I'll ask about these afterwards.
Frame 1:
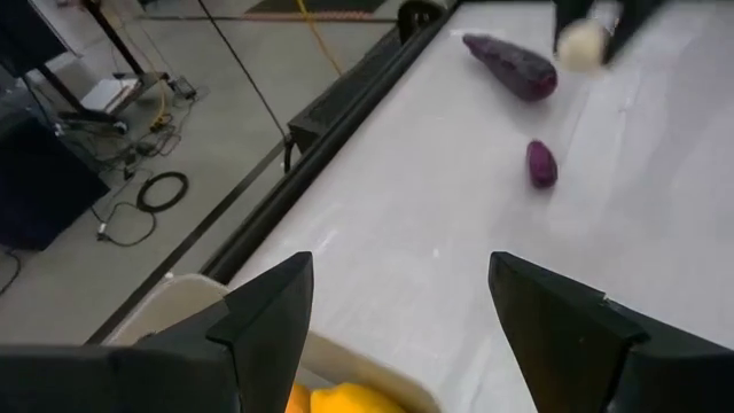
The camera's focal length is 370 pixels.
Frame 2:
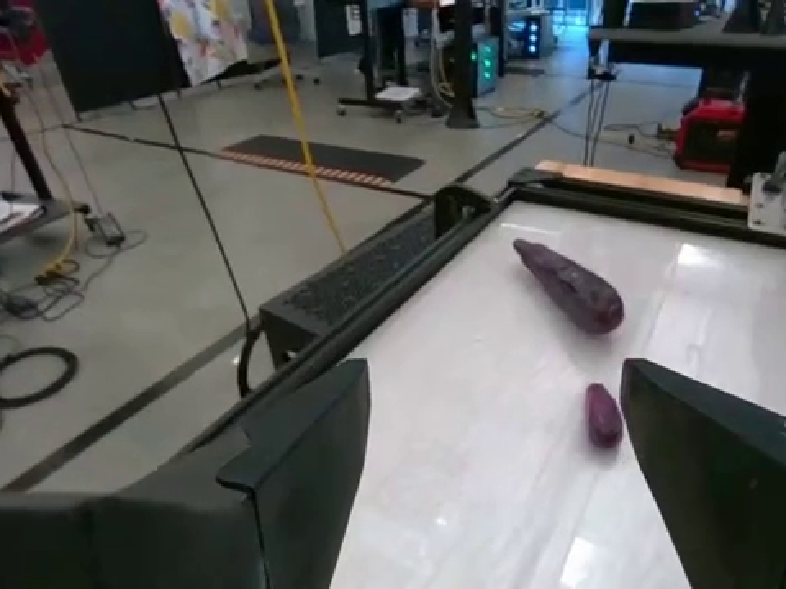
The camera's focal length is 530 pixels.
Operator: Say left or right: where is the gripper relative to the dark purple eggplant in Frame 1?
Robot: left
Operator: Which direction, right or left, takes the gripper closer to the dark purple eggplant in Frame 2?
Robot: right
